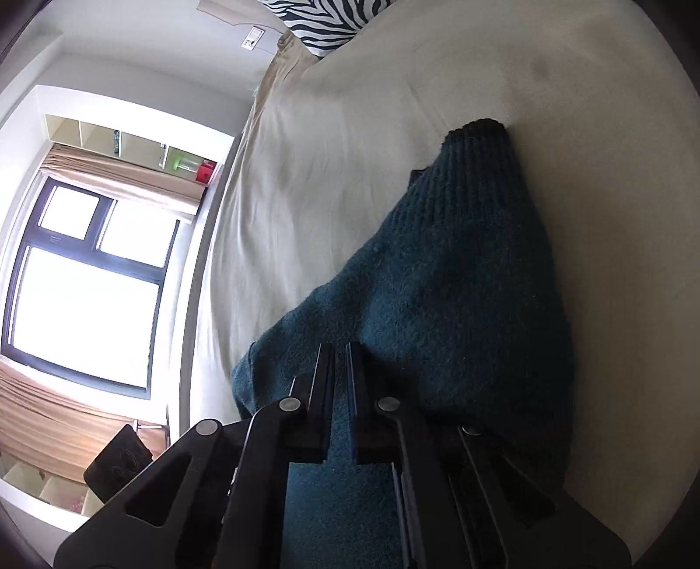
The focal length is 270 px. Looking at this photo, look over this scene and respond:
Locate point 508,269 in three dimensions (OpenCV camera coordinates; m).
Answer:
(0.058, -0.006, 0.084)

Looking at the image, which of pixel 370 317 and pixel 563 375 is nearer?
pixel 563 375

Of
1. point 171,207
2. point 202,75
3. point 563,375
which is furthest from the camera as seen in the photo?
point 171,207

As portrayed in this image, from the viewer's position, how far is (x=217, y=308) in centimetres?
40.8

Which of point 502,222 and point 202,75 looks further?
point 202,75

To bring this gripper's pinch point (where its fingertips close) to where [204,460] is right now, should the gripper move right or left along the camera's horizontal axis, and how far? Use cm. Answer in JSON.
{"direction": "left", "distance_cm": 3.7}

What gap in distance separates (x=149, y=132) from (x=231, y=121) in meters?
0.700

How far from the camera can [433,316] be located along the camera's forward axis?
0.098 meters

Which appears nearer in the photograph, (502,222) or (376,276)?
(502,222)

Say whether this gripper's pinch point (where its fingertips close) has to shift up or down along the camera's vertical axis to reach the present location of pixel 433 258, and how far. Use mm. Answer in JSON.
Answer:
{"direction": "up", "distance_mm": 47}

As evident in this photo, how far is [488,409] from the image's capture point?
0.073 m

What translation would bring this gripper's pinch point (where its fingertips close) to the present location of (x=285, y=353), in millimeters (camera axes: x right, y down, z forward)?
(-39, 8, 42)

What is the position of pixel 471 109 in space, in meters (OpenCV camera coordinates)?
(0.072, -0.098, 0.118)

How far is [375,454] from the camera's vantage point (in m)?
0.064

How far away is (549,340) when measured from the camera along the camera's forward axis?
6.9 centimetres

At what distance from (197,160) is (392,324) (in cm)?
254.9

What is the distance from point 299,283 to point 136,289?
8.416 feet

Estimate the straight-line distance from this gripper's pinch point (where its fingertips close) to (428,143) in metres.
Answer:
0.129

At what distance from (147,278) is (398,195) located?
263.5 cm

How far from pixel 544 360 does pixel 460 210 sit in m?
0.067

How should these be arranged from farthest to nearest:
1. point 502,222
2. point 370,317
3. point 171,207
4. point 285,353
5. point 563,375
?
point 171,207 > point 285,353 > point 370,317 > point 502,222 > point 563,375

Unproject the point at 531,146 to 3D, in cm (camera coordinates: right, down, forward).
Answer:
(8.4, -6.2, 9.0)

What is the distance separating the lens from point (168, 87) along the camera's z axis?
1.364m

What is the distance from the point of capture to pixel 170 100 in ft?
4.554

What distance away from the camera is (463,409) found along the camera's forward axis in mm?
78

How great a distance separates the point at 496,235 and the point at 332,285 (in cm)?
9.1

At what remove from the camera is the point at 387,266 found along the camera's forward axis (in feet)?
0.421
